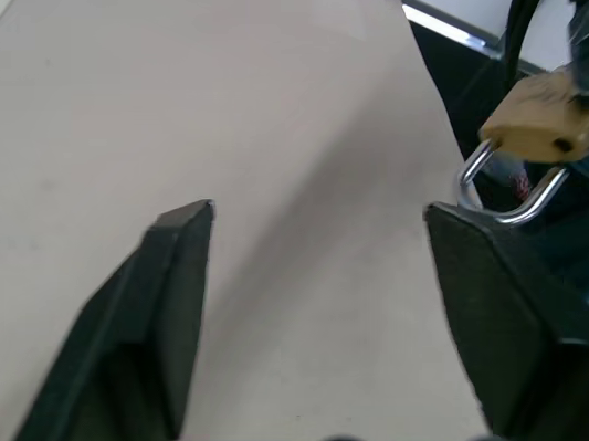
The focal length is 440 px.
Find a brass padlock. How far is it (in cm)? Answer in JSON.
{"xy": [537, 125], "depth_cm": 9.6}
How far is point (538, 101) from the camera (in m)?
0.103
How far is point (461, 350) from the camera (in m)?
0.083
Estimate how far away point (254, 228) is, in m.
0.266
